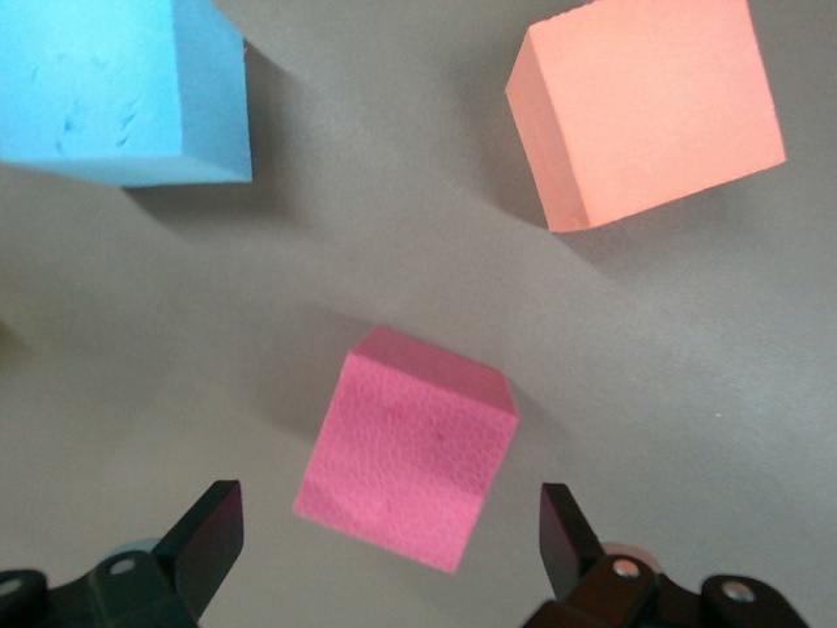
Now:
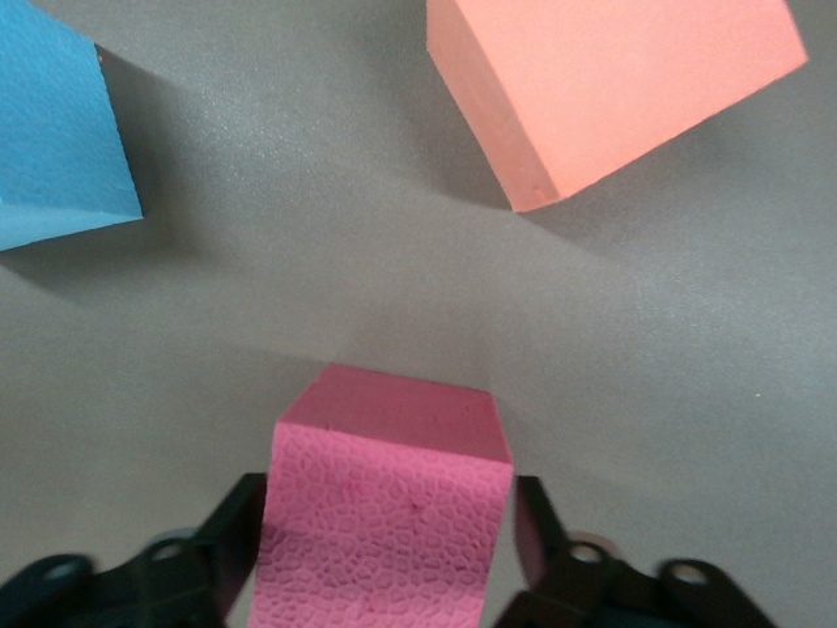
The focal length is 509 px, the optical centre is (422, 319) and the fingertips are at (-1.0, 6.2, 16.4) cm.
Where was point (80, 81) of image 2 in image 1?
[230, 66]
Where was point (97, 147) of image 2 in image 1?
[234, 120]
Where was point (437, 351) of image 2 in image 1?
[467, 331]
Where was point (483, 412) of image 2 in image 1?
[497, 383]
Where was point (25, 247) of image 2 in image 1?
[152, 188]
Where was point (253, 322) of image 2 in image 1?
[323, 281]
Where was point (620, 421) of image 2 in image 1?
[603, 416]
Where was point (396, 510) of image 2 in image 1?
[424, 437]
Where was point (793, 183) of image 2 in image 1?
[775, 249]
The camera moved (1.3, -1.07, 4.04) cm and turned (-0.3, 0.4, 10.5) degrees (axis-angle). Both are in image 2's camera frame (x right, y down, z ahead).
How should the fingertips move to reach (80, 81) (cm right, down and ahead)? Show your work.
Match in image 1: (230, 66)
Lens distortion: small
Corrected for the turn = (230, 66) rotated by (0.3, -0.4, -10.5) degrees = (182, 102)
Disparity in x = 182 − 80 = 102 px
Pixels from centre = 182 − 422 = -240 px
Depth = (focal length × move right − pixels from centre × move ahead) ÷ disparity = (509 × 1.3 − (-240) × 4.04) ÷ 102 = (661.7 − (-969.6)) ÷ 102 = 1631.3 ÷ 102 = 16.0 cm
Right of the camera ≈ -10.9 cm
Down from the camera ≈ -7.6 cm
Offset = (right, down, depth) − fingertips = (-10.9, -7.6, 16.0) − (-1.0, 6.2, 16.4) = (-9.9, -13.8, -0.4) cm
Would the fingertips close on that exact spot? no
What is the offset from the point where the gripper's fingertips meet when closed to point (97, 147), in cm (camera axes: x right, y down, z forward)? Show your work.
Match in image 1: (234, 120)
Lens distortion: small
Corrected for the turn = (234, 120) rotated by (0.3, -0.4, -10.5) degrees = (196, 154)
Disparity in x = 196 − 97 = 99 px
Pixels from centre = 196 − 422 = -226 px
Depth = (focal length × move right − pixels from centre × move ahead) ÷ disparity = (509 × 1.3 − (-226) × 4.04) ÷ 99 = (661.7 − (-913.04)) ÷ 99 = 1574.74 ÷ 99 = 15.9 cm
Right of the camera ≈ -10.3 cm
Down from the camera ≈ -5.5 cm
Offset = (right, down, depth) − fingertips = (-10.3, -5.5, 15.9) − (-1.0, 6.2, 16.4) = (-9.3, -11.7, -0.5) cm
Would the fingertips close on that exact spot? no
